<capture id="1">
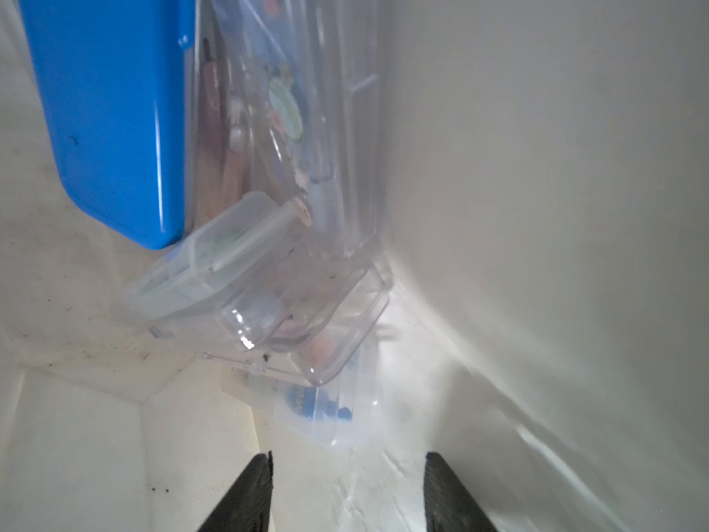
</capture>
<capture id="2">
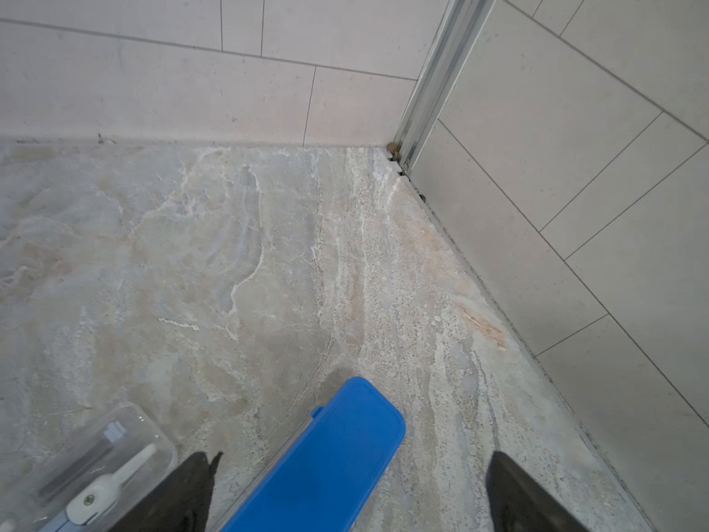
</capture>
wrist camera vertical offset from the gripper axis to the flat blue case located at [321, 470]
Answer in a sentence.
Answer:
Nudge it 7.8 centimeters down.
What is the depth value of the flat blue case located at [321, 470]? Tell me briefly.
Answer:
Roughly 17.5 centimeters from the viewpoint.
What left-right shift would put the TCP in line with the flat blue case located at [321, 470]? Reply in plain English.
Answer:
1.5 centimeters to the left to line up with the flat blue case located at [321, 470].
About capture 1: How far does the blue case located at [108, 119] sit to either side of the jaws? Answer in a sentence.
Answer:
I'd say 7.6 centimeters to the left.
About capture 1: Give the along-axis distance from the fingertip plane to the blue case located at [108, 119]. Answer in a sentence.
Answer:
The blue case located at [108, 119] is 4.4 centimeters ahead.
